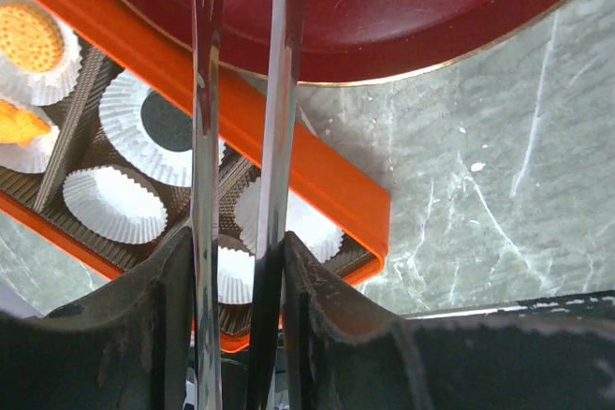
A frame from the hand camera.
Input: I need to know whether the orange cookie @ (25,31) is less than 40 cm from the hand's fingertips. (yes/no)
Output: yes
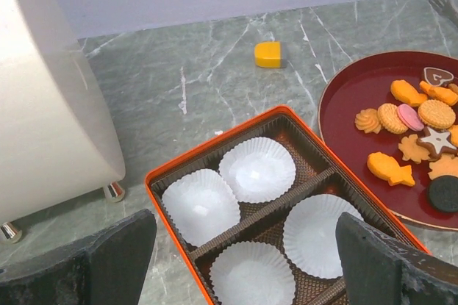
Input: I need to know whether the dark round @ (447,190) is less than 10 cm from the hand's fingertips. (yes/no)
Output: no
